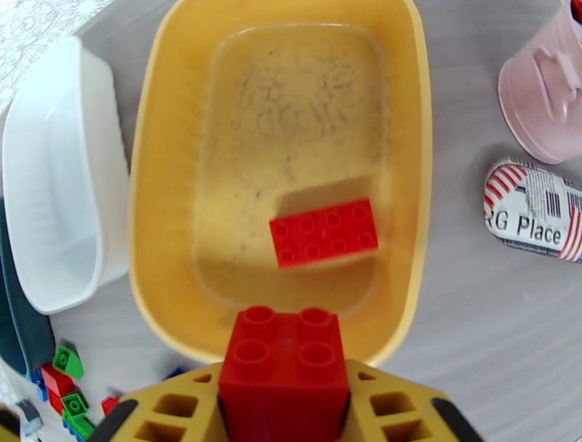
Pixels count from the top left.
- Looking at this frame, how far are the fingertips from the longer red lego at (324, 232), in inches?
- 3.9in.
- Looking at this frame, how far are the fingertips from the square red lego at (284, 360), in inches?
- 1.0in.
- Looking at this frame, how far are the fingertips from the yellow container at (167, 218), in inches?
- 5.6in.
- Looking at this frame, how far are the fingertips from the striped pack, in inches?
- 6.7in.
